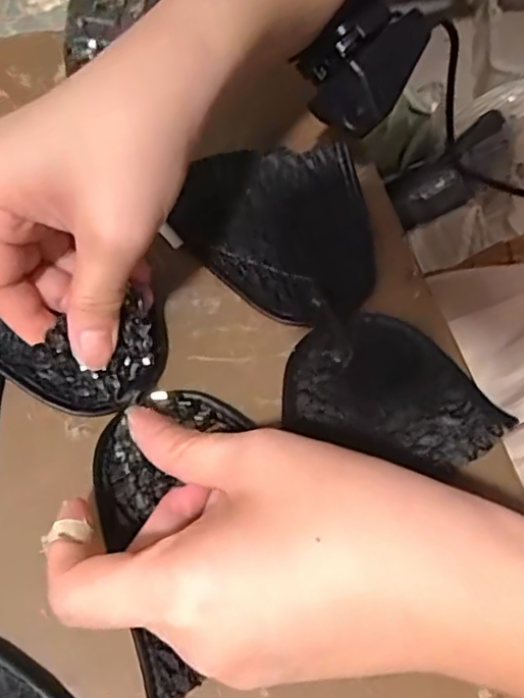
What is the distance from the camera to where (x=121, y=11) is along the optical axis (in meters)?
0.324

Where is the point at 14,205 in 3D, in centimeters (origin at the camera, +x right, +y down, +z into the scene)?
(-8.6, -5.0, 21.0)

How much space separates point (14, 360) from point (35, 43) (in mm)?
217

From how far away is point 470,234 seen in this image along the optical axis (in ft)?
3.533

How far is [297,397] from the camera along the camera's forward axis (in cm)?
28.3

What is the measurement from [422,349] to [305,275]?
64mm

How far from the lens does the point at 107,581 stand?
0.184 meters

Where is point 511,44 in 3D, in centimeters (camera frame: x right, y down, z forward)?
(56.9, -71.2, 156.5)

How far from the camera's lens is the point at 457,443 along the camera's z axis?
0.257 m

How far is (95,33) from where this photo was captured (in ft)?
1.044

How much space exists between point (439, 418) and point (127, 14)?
0.254 metres

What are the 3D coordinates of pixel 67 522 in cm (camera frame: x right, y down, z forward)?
(-6.9, 6.1, 21.5)

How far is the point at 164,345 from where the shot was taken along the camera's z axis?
11.12 inches

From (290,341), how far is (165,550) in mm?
132

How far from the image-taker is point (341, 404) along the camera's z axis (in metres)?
0.282

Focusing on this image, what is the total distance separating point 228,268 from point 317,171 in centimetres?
6.4

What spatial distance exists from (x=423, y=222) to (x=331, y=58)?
2.799 feet

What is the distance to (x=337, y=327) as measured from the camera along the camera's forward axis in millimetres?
296
